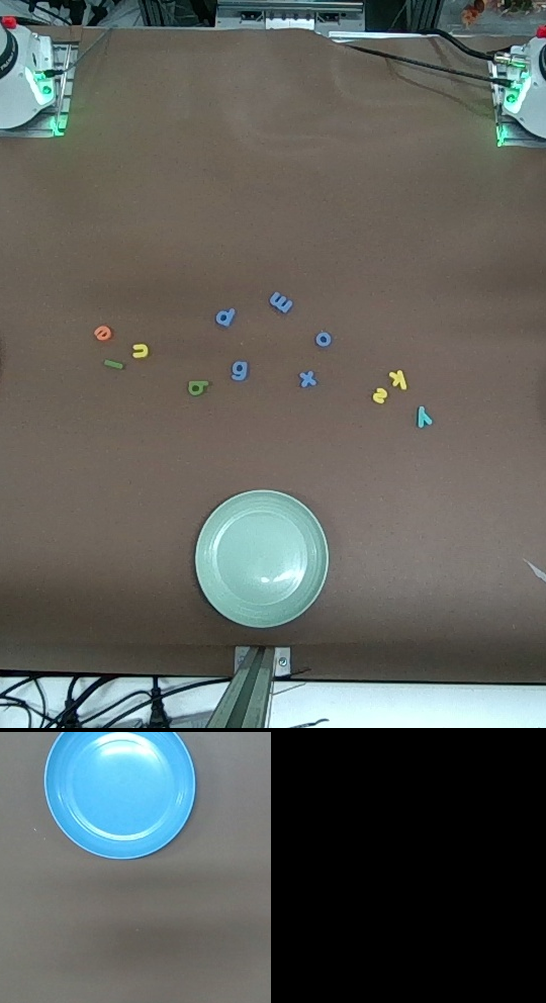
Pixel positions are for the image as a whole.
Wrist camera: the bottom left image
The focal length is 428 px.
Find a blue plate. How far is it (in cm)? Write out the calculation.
Pixel: (120, 782)
Edges: (44, 783), (195, 783)
Size in the image = 195 - 44 = 151 px
True size ~ 19.9 cm
Distance = focal length * true size / size in the image = 428 * 19.9 / 151 = 56.4 cm
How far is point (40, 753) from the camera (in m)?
0.573
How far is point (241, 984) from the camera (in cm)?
63.6
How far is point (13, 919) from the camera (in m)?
0.618
